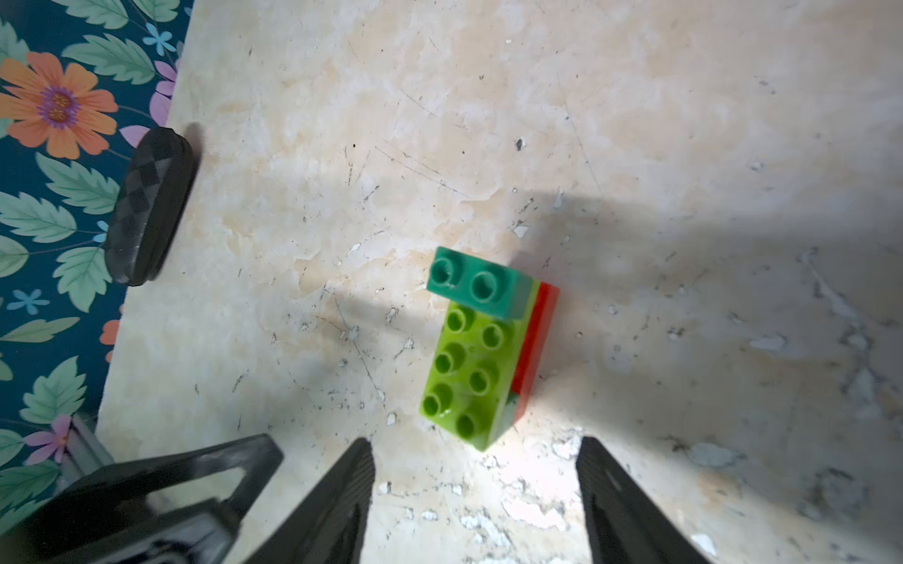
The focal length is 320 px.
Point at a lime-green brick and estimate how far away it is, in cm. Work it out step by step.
Position in the image: (481, 341)
Edges: (437, 348), (516, 367)
Size in pixels = √((516 − 437)² + (367 − 348)²) = 81 px
Physical size ≈ 3.0 cm
Distance from the camera = focal length × physical size / size in pixels = 320 × 3.0 / 81 = 11.9 cm
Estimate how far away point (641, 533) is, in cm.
6.2
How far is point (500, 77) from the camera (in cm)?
18.4
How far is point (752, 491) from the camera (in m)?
0.116
